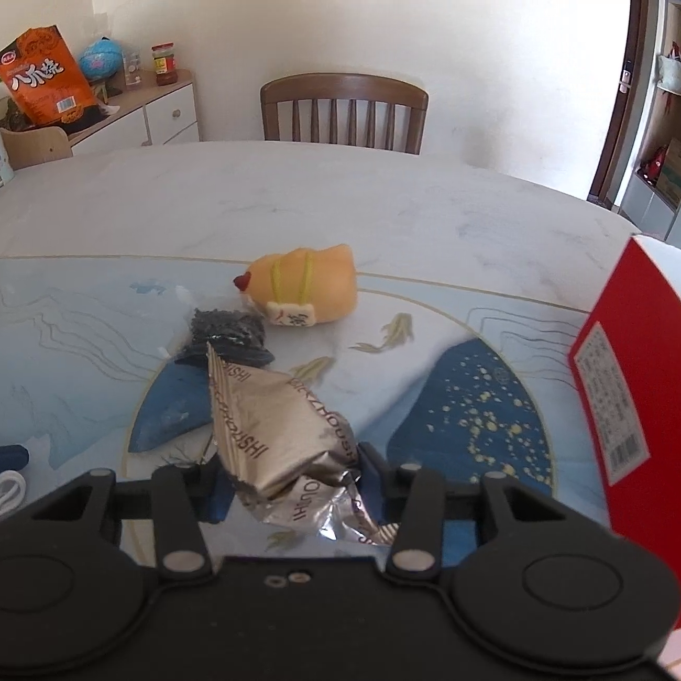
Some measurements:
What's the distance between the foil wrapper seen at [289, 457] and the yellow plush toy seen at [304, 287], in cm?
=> The yellow plush toy seen at [304, 287] lies at a distance from the foil wrapper seen at [289, 457] of about 13.3 cm.
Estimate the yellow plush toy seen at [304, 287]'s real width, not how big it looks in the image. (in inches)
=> The width of the yellow plush toy seen at [304, 287] is 1.8 in.
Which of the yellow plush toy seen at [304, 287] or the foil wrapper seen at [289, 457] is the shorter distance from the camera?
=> Of the foil wrapper seen at [289, 457] and the yellow plush toy seen at [304, 287], the one nearer the lens is the foil wrapper.
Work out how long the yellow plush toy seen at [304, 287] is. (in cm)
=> Lengthwise, the yellow plush toy seen at [304, 287] comes in at around 6.5 cm.
